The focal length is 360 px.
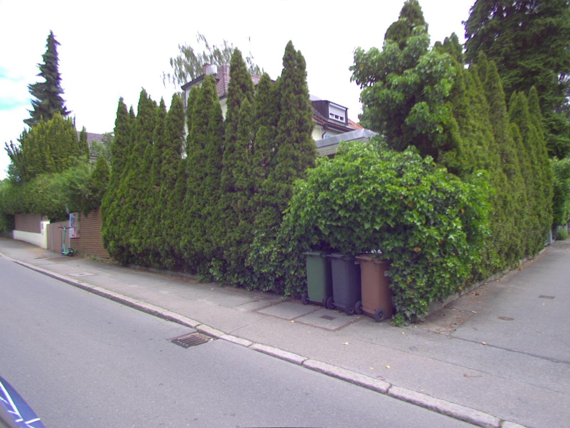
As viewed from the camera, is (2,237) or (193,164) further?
(2,237)

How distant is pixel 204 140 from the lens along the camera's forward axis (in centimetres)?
827

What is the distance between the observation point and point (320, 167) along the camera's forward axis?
553cm

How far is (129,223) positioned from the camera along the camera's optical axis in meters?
10.4

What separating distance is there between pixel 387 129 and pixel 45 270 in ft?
35.4

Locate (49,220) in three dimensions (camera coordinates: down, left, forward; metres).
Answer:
(0.32, 12.24, 18.50)

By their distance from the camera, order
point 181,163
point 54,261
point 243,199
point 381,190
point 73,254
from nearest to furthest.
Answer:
point 381,190, point 243,199, point 181,163, point 54,261, point 73,254

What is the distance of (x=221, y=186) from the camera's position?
24.4 ft

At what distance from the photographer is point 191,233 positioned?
27.1 ft

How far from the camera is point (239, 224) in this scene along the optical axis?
7.30 metres

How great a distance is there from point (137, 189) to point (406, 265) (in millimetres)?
8171

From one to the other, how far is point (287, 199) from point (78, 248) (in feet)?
39.7

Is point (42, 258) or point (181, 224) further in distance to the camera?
point (42, 258)

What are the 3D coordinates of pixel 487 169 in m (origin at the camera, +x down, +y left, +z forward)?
(-0.64, -2.99, 5.25)

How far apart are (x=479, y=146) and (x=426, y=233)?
2176mm

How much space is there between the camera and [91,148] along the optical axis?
20649mm

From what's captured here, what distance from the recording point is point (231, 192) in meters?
7.49

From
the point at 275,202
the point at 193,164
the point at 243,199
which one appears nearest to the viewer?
the point at 275,202

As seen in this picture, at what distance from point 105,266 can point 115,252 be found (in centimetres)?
85

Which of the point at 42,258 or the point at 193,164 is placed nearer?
the point at 193,164

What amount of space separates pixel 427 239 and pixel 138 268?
8.86m

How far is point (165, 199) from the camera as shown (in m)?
9.00

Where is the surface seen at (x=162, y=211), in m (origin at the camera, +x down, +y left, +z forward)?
(-0.06, 3.14, 9.14)
